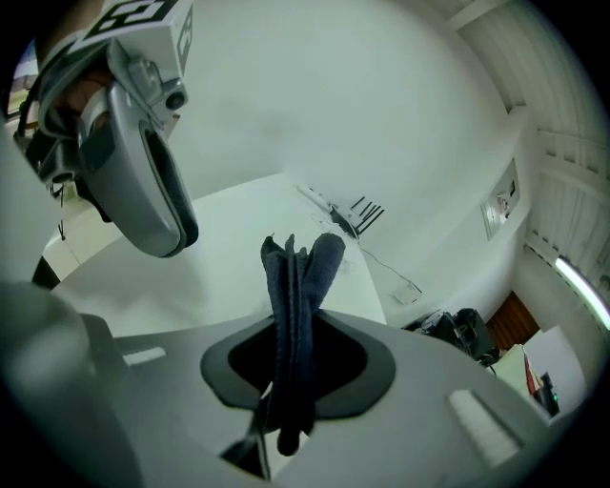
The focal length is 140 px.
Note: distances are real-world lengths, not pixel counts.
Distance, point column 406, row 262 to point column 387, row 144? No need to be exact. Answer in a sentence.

I get 81 centimetres.

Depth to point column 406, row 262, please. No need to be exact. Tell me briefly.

91 centimetres, roughly.

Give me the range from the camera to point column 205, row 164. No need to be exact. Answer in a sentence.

I'd say 87 centimetres.

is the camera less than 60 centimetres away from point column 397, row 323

No

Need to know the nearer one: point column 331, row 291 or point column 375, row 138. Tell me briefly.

point column 331, row 291

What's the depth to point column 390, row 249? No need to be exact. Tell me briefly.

Roughly 90 centimetres from the viewpoint.

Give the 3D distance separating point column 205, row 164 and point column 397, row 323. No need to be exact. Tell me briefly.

Straight line: 236 centimetres.

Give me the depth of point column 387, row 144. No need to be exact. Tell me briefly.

Maybe 71 centimetres.

